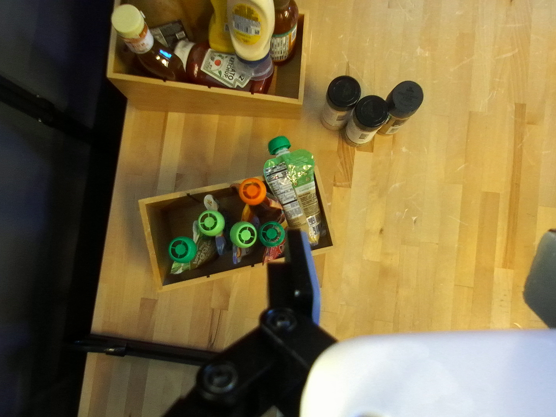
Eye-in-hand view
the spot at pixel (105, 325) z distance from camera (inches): 24.5
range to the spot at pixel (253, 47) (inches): 21.6
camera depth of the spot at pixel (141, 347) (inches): 24.1
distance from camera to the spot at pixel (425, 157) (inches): 25.9
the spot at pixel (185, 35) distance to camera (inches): 24.6
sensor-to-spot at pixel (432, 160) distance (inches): 25.8
